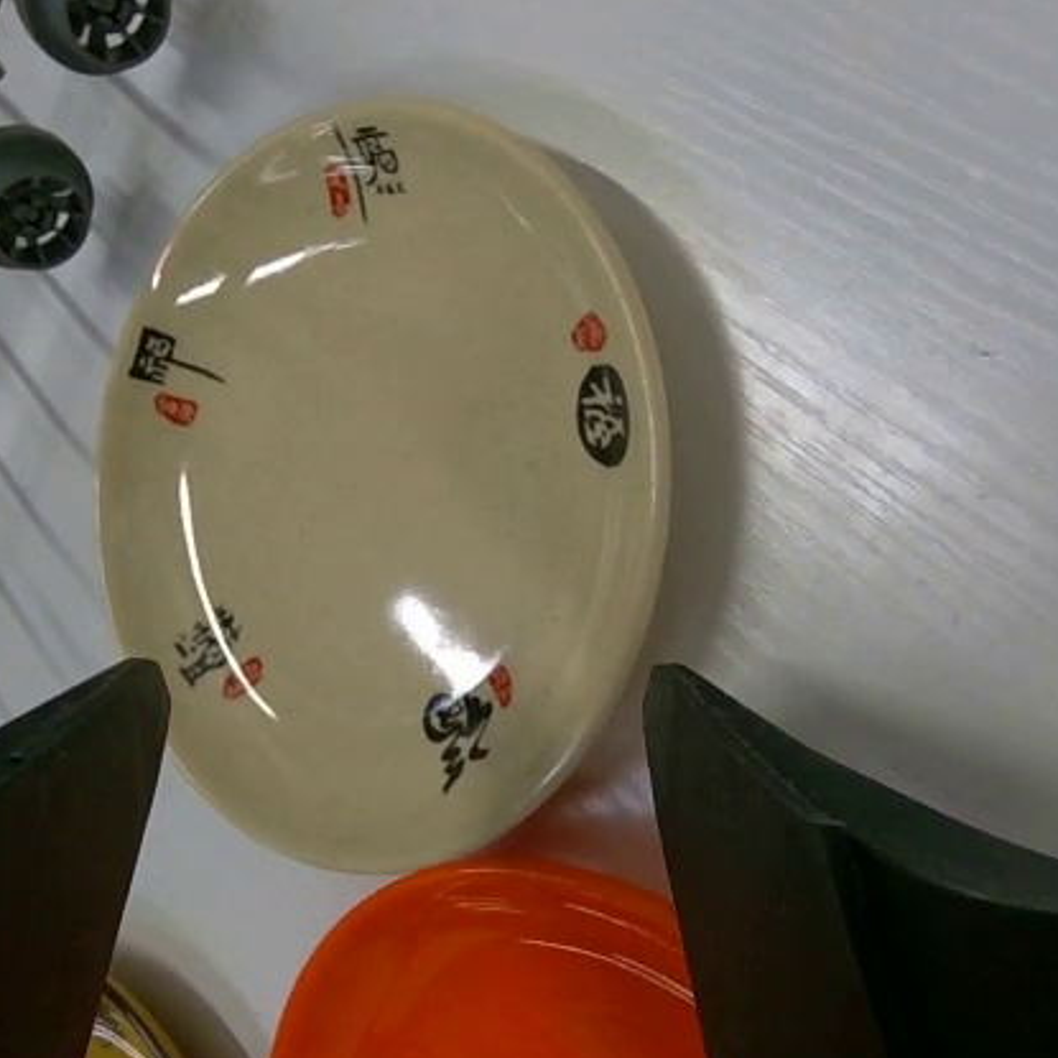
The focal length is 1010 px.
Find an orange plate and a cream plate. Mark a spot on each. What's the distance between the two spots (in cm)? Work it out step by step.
Orange plate: at (495, 1021), depth ≈ 18.6 cm
Cream plate: at (386, 421), depth ≈ 21.0 cm
Offset in the image plane ≈ 11.7 cm
Depth offset = 21.0 - 18.6 = 2.4 cm
Distance = √(offset in the image plane² + depth offset²) = √(11.7² + 2.4²) = 11.9 cm
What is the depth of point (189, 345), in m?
0.239
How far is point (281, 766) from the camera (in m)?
0.228
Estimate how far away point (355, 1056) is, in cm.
20.4
